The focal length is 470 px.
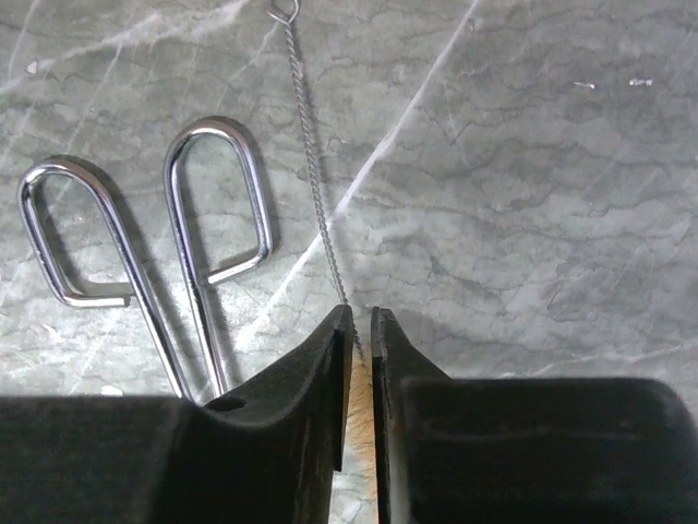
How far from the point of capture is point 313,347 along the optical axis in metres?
0.109

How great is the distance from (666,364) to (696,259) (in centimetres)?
3.9

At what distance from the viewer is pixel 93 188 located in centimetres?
15.1

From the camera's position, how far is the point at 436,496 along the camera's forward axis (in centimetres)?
3.1

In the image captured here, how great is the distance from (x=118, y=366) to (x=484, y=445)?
170 millimetres

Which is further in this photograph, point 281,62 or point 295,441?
point 281,62

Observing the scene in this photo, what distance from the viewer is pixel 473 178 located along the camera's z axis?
0.484 feet

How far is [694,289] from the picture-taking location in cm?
15.3

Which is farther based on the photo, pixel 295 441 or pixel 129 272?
pixel 129 272

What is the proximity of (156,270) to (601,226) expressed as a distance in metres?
0.148

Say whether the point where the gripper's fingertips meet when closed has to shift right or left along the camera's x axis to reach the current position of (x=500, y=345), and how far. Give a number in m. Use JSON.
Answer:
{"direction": "right", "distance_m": 0.049}

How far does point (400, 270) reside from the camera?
0.157 m

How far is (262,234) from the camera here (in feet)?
0.496

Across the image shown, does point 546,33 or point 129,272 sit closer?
point 546,33

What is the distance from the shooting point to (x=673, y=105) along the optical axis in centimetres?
13.8

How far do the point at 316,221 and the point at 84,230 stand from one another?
76 mm

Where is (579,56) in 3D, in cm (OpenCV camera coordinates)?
(6.9, -6.1, 13.6)

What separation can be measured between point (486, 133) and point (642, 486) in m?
0.129

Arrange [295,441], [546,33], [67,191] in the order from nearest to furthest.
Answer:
[295,441] → [546,33] → [67,191]

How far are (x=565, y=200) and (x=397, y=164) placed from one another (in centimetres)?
5.5

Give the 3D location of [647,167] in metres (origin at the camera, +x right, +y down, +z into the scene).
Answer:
(0.095, -0.030, 0.143)

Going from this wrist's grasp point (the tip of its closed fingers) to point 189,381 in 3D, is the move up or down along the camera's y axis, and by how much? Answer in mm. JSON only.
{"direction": "down", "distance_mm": 25}

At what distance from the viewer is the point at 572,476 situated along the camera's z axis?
30 millimetres

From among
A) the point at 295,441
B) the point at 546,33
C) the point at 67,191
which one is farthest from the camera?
the point at 67,191

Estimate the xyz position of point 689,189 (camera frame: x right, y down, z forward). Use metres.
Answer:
(0.110, -0.023, 0.144)

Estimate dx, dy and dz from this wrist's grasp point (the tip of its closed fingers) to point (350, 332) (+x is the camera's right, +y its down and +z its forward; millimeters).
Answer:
(-4, 4, 3)

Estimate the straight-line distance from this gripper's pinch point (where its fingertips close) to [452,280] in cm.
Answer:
3.3
